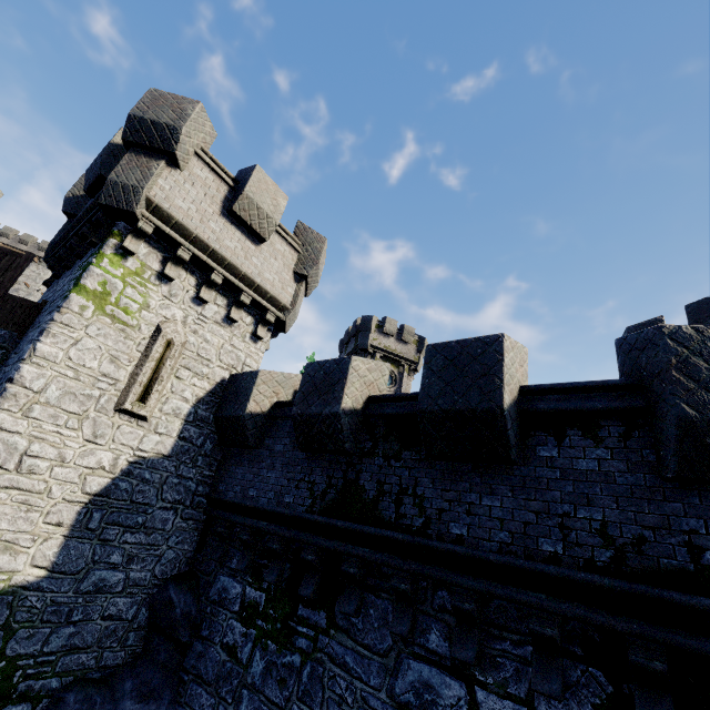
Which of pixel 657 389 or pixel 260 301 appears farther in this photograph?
pixel 260 301

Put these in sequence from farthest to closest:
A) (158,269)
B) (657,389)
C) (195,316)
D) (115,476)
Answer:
(195,316)
(158,269)
(115,476)
(657,389)

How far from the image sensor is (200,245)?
368 inches

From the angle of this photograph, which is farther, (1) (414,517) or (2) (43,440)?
(2) (43,440)

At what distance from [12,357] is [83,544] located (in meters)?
4.26

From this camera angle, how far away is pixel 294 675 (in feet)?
20.2

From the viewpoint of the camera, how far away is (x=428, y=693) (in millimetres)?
4945

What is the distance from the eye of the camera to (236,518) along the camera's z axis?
818cm

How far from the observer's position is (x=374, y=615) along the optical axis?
586 centimetres

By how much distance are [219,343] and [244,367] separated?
1052 millimetres

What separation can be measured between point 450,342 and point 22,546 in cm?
840

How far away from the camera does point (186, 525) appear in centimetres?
865

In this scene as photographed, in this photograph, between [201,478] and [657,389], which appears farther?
[201,478]

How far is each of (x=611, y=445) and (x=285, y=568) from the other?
633 cm

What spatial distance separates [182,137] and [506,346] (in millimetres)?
9013

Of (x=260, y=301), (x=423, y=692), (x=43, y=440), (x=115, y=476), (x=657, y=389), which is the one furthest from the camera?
(x=260, y=301)

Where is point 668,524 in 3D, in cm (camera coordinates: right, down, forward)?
(353, 191, 400)

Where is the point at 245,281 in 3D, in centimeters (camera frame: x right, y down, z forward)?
(-319, -216, 1038)

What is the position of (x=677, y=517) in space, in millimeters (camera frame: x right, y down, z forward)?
(3614, 1822, 3980)

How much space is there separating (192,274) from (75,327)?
10.0 ft

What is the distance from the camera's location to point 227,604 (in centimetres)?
772

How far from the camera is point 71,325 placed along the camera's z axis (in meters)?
7.31

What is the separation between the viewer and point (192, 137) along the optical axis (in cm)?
917
